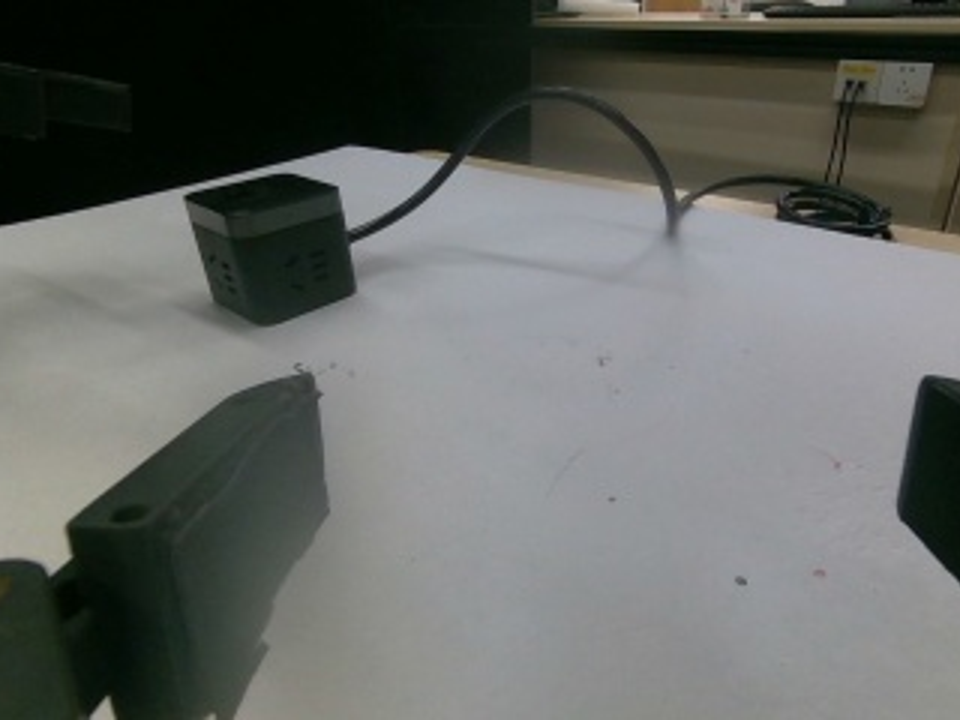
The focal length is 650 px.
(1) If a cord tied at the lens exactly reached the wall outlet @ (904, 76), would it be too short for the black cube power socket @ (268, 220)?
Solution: no
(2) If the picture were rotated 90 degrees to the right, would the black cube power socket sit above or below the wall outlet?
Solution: above
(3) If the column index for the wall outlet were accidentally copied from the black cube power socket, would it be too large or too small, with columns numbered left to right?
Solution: too small
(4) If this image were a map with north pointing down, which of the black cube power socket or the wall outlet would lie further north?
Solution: the black cube power socket
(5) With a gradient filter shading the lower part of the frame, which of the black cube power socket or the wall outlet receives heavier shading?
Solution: the black cube power socket
